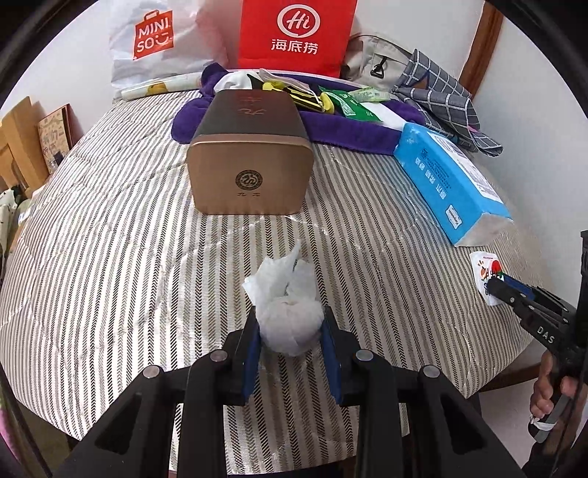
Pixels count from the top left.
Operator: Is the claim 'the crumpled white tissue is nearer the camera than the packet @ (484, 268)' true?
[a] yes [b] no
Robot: a
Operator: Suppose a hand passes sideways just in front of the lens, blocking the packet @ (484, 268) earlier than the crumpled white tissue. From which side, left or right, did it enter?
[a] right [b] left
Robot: a
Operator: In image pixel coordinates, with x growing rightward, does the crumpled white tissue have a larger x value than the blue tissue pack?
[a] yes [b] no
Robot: b
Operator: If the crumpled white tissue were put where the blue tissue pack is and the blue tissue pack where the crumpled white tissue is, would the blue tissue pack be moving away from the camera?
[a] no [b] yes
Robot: a
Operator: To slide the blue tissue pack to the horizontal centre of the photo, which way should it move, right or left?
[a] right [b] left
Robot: b
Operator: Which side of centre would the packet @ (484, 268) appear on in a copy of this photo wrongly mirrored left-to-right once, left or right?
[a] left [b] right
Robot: a
